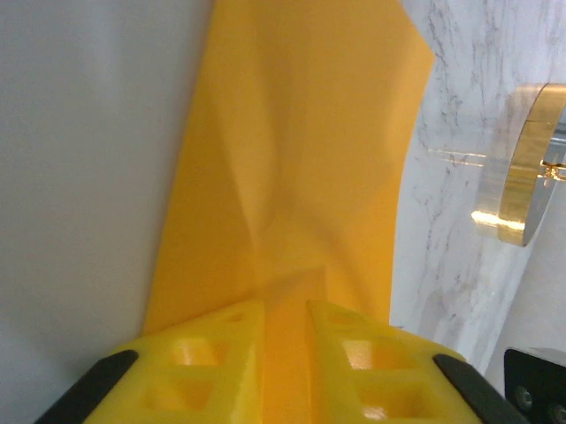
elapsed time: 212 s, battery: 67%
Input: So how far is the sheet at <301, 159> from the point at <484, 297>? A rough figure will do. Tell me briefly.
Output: Around 364 millimetres, point to point.
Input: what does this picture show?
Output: a close-up from a gripper with yellow fingers at an orange, paper-like sheet, with a white marbled surface and a round gold-coloured object off to the side.
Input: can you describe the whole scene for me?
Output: a bent orange sheet runs down the middle, with two yellow gripper fingers reaching in from the bottom edge. a plain greyish-white surface fills the left side, and a white surface with grey marbling is on the right. a shiny round thing with a gold rim is partly cut off at the right edge.
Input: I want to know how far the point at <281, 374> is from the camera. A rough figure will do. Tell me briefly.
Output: 111 millimetres, roughly.
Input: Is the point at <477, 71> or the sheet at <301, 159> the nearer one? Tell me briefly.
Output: The sheet at <301, 159>, by the look of it.
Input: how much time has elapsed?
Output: 212 seconds have elapsed.
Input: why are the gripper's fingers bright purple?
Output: they're not purple, they're yellow.
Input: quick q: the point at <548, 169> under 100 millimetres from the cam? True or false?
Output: False.
